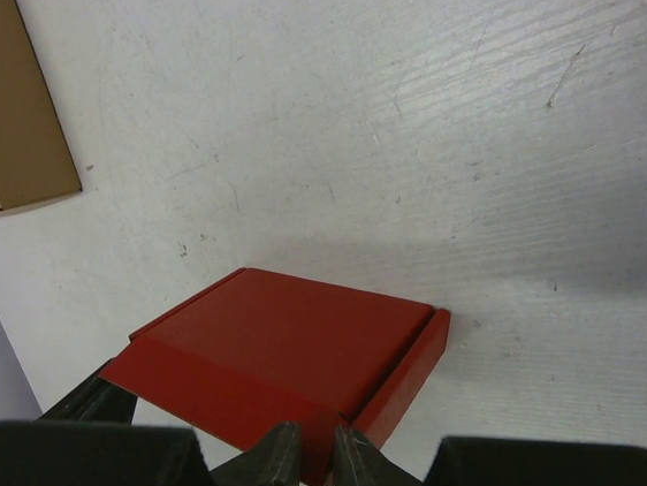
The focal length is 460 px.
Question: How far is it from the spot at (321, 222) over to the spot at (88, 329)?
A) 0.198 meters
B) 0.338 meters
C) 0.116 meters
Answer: B) 0.338 meters

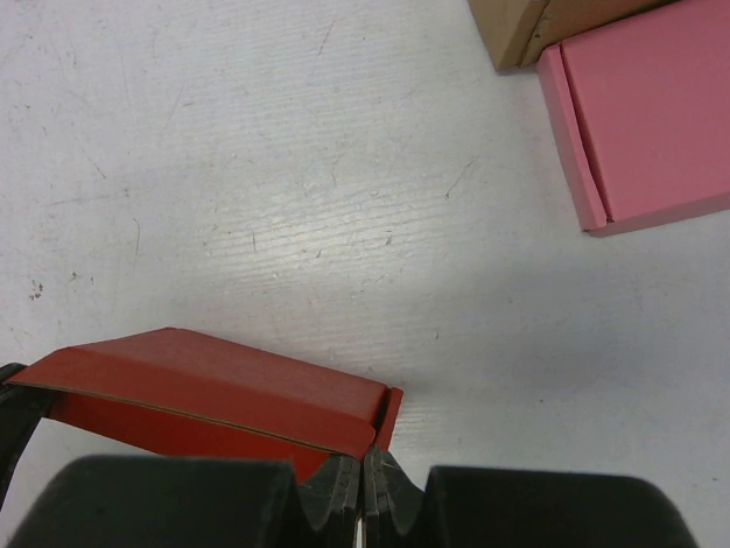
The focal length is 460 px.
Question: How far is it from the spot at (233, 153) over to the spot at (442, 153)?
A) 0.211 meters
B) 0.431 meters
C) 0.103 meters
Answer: C) 0.103 meters

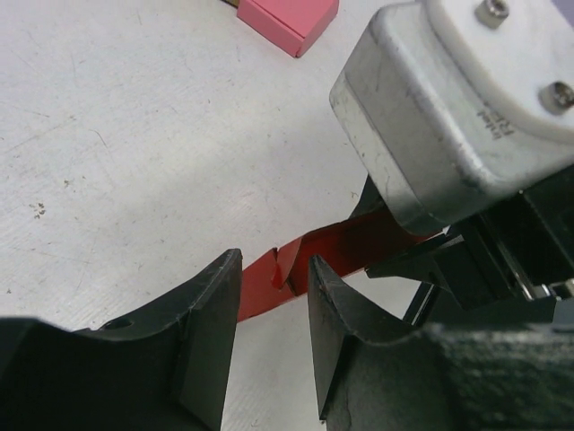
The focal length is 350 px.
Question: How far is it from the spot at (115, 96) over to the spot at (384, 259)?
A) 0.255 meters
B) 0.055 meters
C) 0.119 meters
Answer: A) 0.255 meters

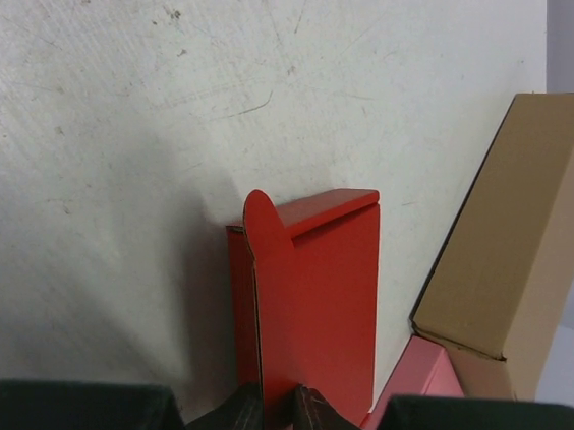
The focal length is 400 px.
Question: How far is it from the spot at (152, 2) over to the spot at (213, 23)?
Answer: 0.024 meters

